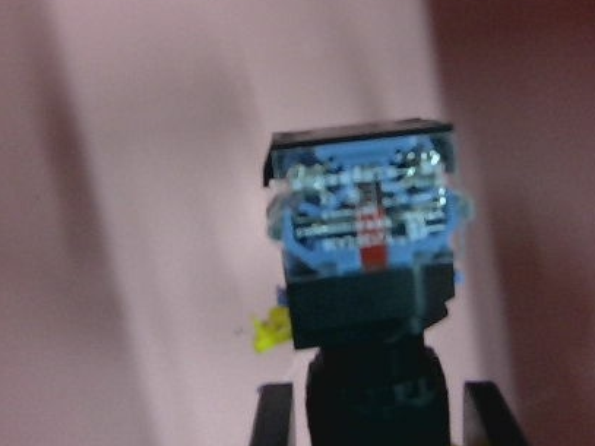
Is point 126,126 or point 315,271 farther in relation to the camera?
point 126,126

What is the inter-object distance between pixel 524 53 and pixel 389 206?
0.092m

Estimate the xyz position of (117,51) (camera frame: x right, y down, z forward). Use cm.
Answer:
(-4.8, -4.5, 17.9)

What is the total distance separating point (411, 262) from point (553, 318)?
10.5 centimetres

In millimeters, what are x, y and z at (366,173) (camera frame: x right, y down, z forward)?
(12, -9, 119)

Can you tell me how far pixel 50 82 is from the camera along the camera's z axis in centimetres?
18.0

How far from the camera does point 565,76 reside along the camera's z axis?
0.187 meters

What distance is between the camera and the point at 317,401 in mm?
131

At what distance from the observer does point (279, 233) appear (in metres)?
0.120

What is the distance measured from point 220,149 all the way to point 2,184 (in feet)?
0.192

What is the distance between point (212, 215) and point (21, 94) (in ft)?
0.195

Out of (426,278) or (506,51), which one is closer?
(426,278)

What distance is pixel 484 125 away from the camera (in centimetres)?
18.9

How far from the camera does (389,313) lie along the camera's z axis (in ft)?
0.400

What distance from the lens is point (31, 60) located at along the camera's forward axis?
0.584 ft

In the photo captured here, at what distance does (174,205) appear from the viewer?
0.190 m

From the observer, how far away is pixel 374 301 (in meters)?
0.121

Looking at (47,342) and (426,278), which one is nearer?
(426,278)

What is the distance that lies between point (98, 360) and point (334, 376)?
96 mm

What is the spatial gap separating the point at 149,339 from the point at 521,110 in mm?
125

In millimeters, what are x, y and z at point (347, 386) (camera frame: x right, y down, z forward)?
(9, 30, 127)
